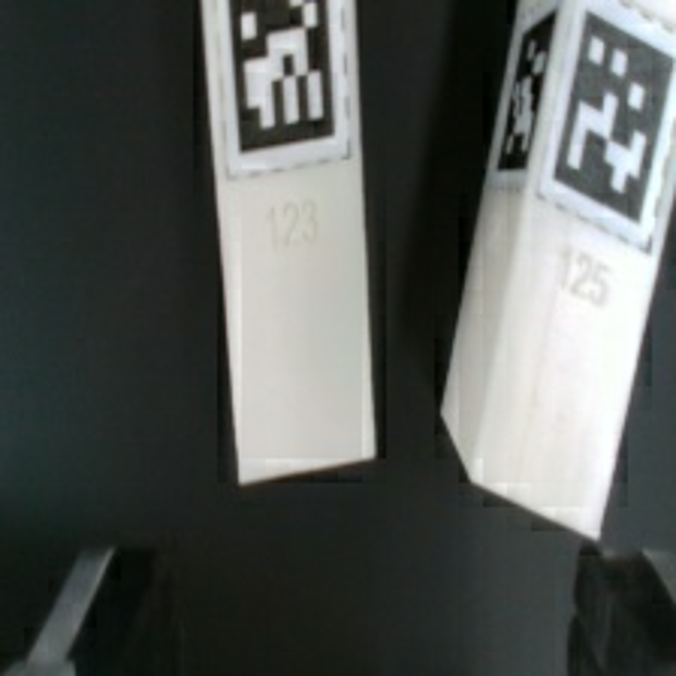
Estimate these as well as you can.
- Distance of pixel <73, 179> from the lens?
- 12.8 centimetres
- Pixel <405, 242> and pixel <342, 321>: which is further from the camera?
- pixel <405, 242>
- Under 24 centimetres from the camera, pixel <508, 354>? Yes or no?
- yes
